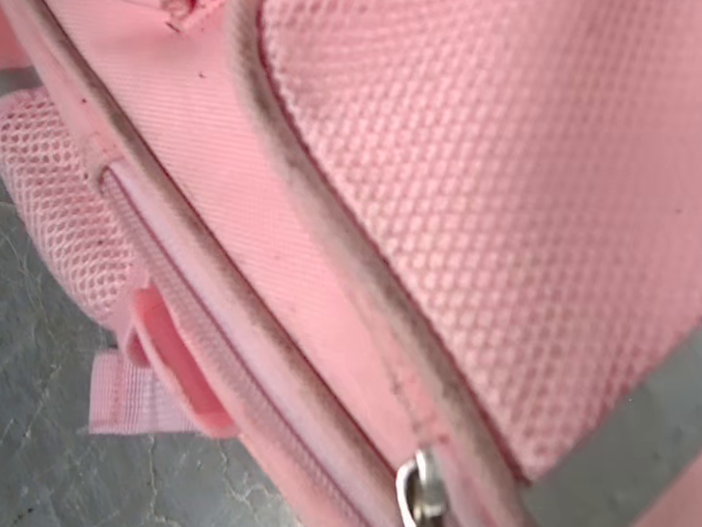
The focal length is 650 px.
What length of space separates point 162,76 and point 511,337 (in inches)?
3.03

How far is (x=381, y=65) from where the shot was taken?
82mm

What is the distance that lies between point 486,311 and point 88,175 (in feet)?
0.306

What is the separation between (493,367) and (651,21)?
0.144 ft

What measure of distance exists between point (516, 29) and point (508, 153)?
0.049ft

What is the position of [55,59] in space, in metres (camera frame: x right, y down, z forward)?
(-0.057, -0.038, 0.130)

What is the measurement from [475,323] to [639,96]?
3.3cm

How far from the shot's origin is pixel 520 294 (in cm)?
7.5

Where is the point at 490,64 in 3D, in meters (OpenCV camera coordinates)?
(0.017, -0.023, 0.076)

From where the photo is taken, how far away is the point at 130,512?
22.9cm

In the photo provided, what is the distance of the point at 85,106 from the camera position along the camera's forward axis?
0.128 meters

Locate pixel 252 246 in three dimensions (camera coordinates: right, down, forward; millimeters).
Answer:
(-16, -3, 110)

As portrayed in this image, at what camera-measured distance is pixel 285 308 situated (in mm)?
108

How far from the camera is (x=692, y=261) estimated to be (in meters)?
0.071

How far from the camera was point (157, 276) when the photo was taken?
0.421 ft

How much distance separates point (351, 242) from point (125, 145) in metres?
0.061

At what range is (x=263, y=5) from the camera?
0.083 m

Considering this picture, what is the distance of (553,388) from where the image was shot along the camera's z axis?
0.074 metres
